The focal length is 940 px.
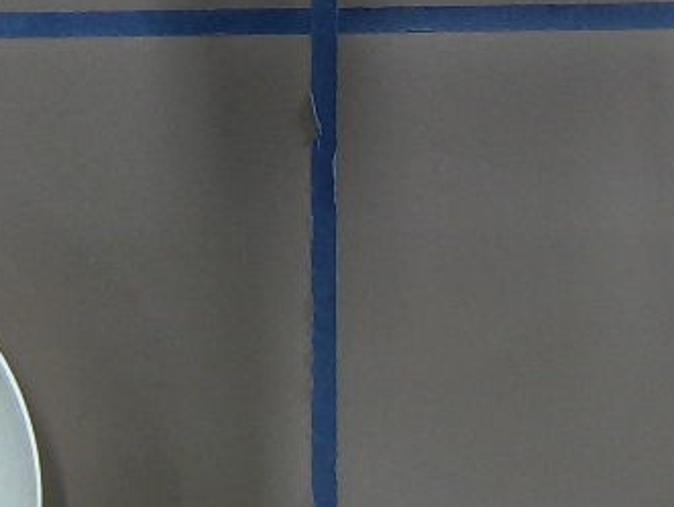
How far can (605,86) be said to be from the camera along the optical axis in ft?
1.156

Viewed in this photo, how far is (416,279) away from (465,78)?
79 mm

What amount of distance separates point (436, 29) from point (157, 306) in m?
0.151

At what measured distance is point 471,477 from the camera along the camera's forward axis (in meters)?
0.361

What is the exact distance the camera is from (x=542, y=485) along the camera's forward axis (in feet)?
1.178

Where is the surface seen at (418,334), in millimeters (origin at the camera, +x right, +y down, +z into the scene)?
(31, 31, 360)

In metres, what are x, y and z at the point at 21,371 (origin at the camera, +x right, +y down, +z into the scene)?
(-0.123, 0.046, 0.373)

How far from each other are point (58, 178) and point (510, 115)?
176 mm

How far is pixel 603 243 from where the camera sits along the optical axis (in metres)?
0.354

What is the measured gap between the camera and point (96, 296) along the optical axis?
36.9 cm

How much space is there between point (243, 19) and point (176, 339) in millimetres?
126

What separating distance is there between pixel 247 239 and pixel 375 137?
0.063 meters

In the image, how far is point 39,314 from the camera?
37.1cm

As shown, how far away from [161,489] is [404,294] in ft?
0.394

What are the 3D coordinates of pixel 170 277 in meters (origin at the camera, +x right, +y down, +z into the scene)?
(-0.064, 0.009, 0.366)

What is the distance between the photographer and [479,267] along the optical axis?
35.8 cm

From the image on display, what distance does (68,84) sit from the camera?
0.366 meters

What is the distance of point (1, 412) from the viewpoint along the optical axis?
1.196 ft
